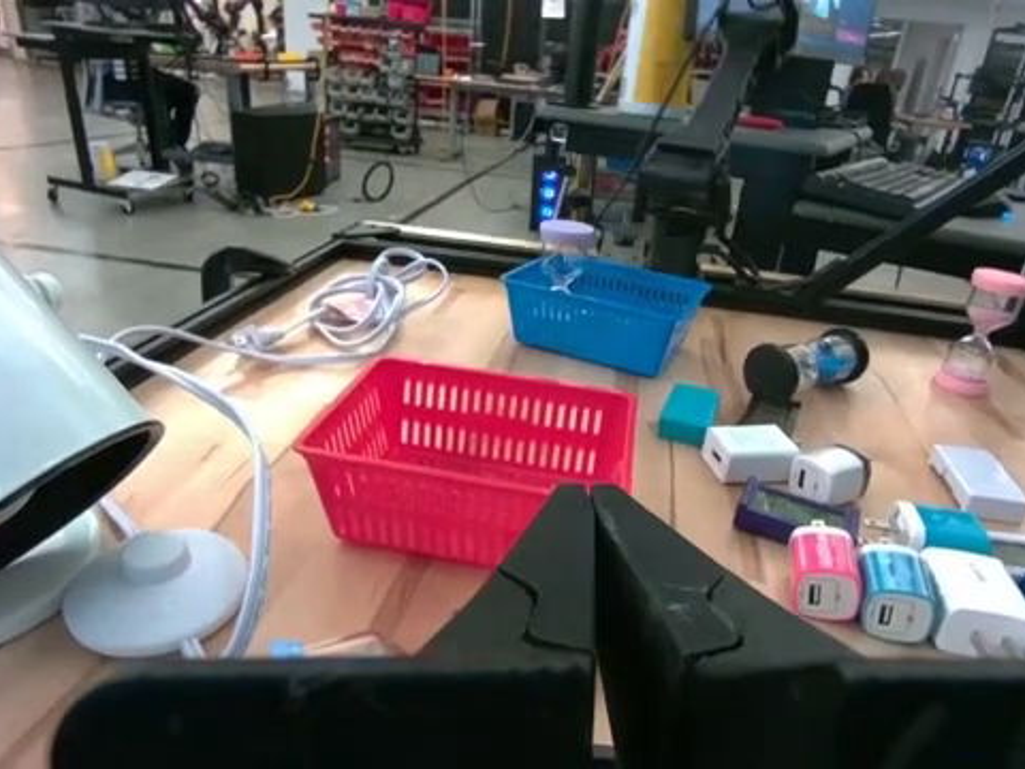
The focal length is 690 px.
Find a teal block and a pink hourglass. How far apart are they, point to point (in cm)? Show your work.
Teal block: pixel (692, 402), depth ≈ 48.1 cm
Pink hourglass: pixel (1002, 289), depth ≈ 54.2 cm
Offset across the image ≈ 27.5 cm
Depth offset = 54.2 - 48.1 = 6.1 cm
Total distance = √(offset across the image² + depth offset²) = √(27.5² + 6.1²) = 28.2 cm
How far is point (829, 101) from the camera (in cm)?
124.9
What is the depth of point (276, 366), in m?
0.51
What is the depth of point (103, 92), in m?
3.64
